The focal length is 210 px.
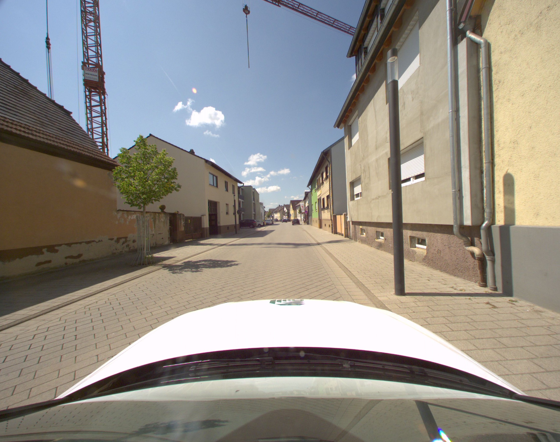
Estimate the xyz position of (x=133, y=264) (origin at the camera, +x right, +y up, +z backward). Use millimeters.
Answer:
(-5511, -1603, -7656)

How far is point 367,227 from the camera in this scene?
9870 millimetres

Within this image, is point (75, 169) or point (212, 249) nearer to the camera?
point (75, 169)

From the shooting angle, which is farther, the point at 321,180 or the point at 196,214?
the point at 321,180

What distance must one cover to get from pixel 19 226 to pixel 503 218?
12.2 meters

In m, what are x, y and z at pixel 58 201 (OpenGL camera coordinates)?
(-8.06, 0.63, -7.50)

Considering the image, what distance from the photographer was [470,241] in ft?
13.8

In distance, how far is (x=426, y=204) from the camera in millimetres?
5279

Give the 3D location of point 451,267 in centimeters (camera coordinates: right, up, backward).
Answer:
(379, -107, -474)

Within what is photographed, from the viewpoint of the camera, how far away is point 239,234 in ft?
73.9

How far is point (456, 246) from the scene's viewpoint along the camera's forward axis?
4.57 m

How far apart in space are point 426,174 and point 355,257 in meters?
3.41

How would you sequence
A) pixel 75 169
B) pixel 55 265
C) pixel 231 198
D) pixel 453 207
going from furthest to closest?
pixel 231 198, pixel 75 169, pixel 55 265, pixel 453 207

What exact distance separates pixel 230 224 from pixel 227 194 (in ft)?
12.2

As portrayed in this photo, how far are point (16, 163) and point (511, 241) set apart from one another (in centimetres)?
1234

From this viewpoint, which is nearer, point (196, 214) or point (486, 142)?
point (486, 142)

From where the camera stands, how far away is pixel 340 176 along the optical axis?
1817cm

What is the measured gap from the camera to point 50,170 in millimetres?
7269

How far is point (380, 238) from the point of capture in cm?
895

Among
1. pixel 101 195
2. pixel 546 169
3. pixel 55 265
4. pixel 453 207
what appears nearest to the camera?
pixel 546 169

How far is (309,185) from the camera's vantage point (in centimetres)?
3673

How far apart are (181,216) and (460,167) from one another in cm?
1595

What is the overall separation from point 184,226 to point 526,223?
57.5 feet
